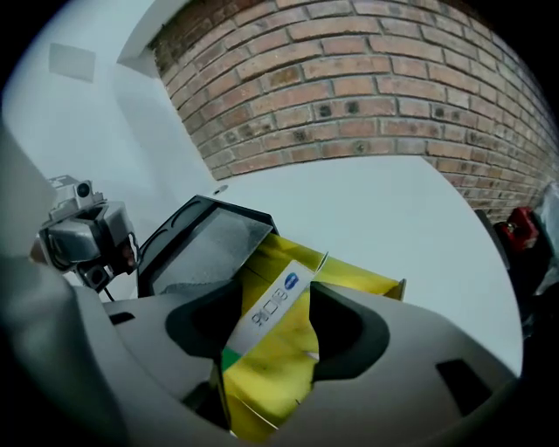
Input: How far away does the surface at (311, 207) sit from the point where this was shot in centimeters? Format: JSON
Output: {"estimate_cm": 27.5}
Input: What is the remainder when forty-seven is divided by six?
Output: The remainder is five.
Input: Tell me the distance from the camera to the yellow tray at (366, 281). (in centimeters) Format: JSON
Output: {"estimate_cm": 12.0}
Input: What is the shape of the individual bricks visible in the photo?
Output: Rectangular blocks
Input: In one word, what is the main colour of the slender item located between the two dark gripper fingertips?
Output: White
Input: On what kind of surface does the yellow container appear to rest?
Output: It appears to rest on a smooth white tabletop.
